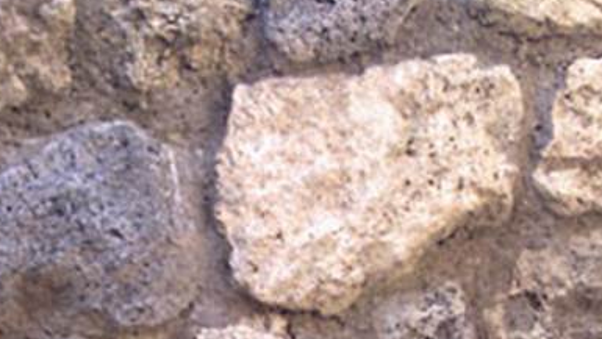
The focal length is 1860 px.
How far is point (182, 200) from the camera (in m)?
1.770
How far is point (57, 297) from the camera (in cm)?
175.0
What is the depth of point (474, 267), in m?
1.817
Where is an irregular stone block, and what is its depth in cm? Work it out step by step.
Position in the image: (361, 172)
Endpoints: (227, 233), (523, 99)
Size in pixels = √((523 - 227)² + (233 - 99)²) = 325 px
Actual size ≈ 30.9 cm
Depth = focal length · actual size / size in pixels = 1860 · 30.9 / 325 = 176.8 cm
